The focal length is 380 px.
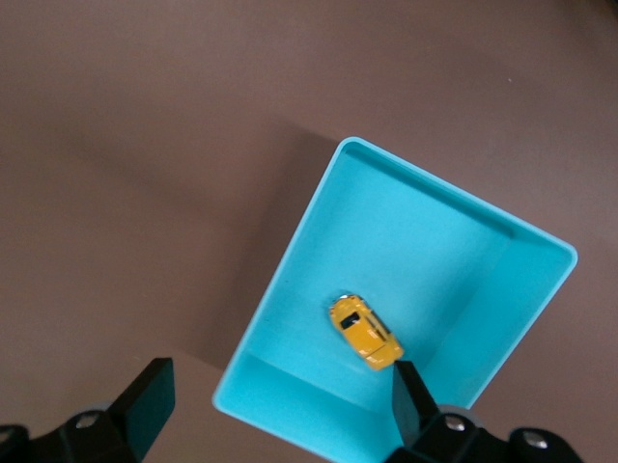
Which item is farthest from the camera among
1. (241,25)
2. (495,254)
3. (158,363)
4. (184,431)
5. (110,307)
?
(184,431)

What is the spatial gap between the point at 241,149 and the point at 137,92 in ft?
0.44

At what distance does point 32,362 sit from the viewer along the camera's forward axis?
0.52 m

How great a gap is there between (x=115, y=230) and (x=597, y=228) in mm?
571

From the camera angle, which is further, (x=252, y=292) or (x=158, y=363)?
(x=252, y=292)

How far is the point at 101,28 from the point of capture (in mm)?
406

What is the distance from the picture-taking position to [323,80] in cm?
40.4

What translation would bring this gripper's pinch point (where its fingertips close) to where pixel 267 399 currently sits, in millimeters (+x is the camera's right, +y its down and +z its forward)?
(-40, 138, 276)

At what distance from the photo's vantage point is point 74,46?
0.41 meters

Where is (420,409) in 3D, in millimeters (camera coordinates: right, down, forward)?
(34, 54, 114)

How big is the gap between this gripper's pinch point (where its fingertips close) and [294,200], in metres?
0.29

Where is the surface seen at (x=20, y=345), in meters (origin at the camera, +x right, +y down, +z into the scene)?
(-0.402, 0.156, 0.512)

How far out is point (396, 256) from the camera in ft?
1.47

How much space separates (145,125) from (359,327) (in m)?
0.34

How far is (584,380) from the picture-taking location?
0.47m

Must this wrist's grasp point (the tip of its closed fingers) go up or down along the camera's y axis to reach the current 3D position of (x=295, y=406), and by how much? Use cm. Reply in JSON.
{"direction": "down", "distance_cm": 15.0}

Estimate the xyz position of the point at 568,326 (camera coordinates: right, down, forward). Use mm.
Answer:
(314, 114, 452)

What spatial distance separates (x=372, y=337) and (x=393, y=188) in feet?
0.57

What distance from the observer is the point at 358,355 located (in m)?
0.48

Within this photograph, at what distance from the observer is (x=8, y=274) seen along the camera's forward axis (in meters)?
0.49

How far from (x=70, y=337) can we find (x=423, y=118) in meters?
0.53

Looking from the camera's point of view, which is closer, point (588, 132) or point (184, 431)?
point (588, 132)

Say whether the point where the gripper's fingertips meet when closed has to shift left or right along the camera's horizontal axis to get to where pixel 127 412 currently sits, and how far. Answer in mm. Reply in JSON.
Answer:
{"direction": "left", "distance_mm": 45}

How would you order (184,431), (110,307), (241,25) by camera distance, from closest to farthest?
1. (241,25)
2. (110,307)
3. (184,431)

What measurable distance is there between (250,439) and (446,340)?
1.001 feet

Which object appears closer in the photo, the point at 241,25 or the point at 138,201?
the point at 241,25

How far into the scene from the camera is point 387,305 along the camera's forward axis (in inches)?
18.25
